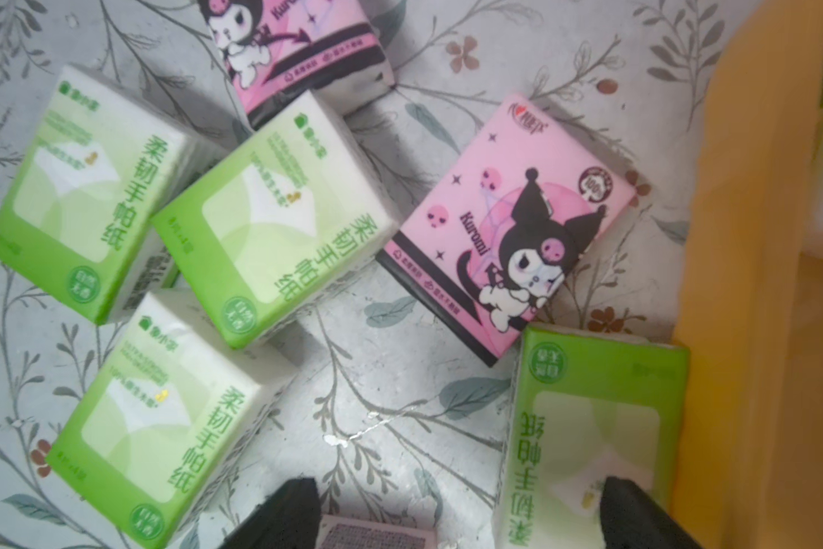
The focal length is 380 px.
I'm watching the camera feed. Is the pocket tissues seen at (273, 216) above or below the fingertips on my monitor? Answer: In the picture, the pocket tissues seen at (273, 216) is above the fingertips.
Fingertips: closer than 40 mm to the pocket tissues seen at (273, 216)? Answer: No.
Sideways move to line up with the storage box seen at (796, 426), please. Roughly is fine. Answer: From here, 5 in right.
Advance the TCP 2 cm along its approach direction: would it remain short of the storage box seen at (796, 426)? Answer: Yes.
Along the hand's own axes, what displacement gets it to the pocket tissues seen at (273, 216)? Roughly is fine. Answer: Move the gripper 3 in left, 2 in up and 2 in forward.
